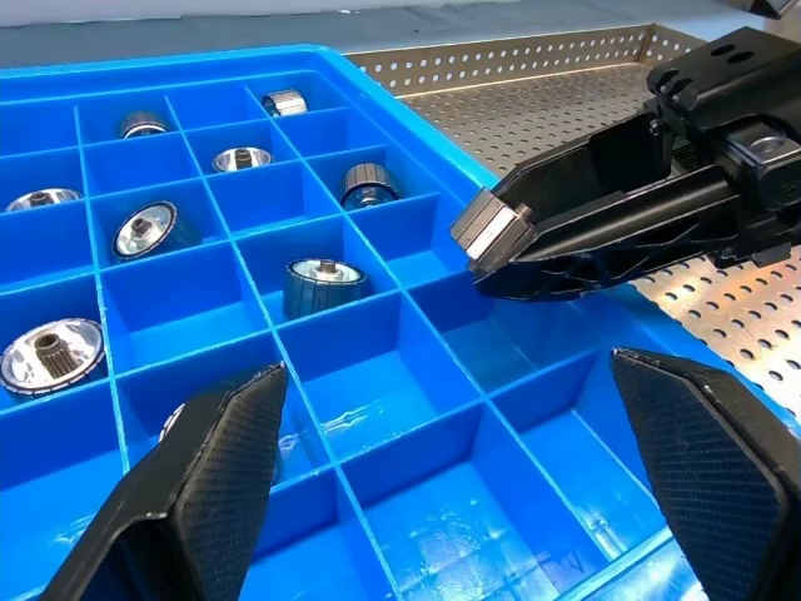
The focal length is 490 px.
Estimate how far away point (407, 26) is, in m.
0.60
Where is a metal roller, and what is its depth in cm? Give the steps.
Position in the image: (321, 284)
Endpoints: (285, 292), (360, 270)
Apparent size = sqrt((360 - 285)**2 + (292 - 270)**2) = 78 px
Real size ~ 3.4 cm
Depth = focal length * real size / apparent size = 490 * 3.4 / 78 = 21.4 cm
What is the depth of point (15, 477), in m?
0.16
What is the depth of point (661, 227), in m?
0.13
